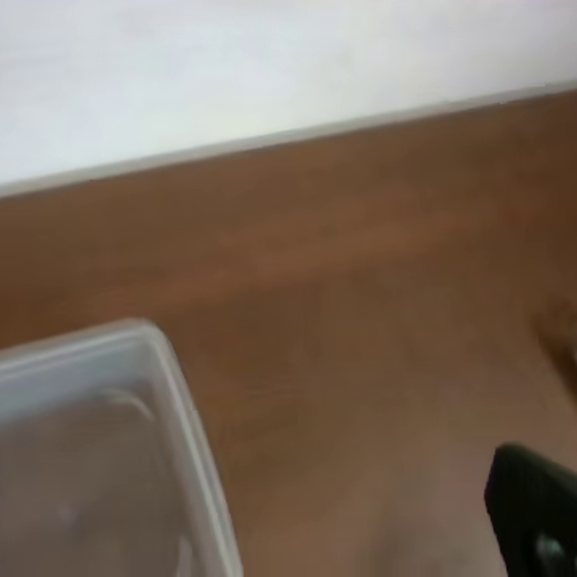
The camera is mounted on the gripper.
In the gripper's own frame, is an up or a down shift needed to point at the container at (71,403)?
Down
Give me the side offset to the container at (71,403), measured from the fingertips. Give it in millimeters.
Left 134 mm
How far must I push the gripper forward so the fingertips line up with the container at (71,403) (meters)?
Around 0.25 m
